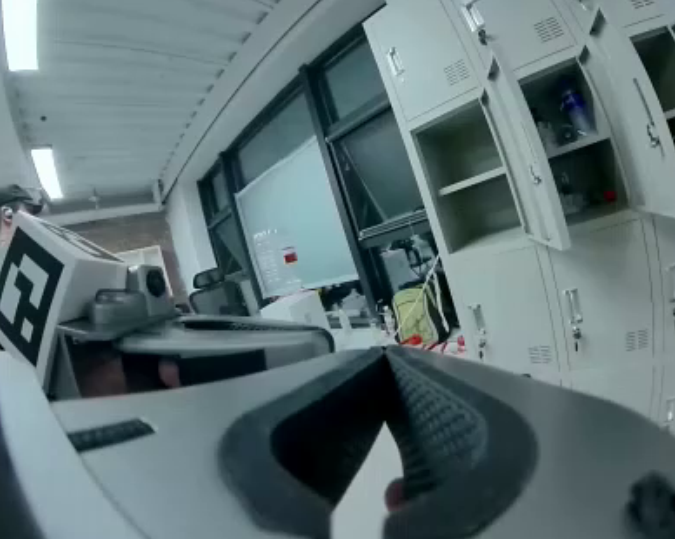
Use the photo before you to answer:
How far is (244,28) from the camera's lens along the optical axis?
1679 millimetres

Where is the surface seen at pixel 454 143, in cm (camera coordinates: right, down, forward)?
(50.8, -54.5, 98.6)

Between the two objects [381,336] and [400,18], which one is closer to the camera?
[400,18]

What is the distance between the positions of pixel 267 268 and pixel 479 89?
1.57 m

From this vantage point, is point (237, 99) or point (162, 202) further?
point (162, 202)

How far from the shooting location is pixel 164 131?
112.42 inches

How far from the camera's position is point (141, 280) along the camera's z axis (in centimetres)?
16.4

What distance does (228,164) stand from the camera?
10.763 ft

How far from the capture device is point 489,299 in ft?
2.45

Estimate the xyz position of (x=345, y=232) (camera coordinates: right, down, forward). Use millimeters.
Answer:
(57, -288, 2040)

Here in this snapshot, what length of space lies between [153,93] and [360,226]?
2569 mm

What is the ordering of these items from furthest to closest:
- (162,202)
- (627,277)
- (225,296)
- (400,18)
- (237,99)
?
(162,202), (225,296), (237,99), (400,18), (627,277)

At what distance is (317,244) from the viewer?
7.979 ft

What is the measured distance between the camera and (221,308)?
2.99m

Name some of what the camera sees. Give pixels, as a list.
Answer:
- open doors [656,129]

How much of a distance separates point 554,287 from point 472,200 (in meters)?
0.58

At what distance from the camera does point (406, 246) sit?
197.9 cm

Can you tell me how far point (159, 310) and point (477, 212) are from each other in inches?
46.35
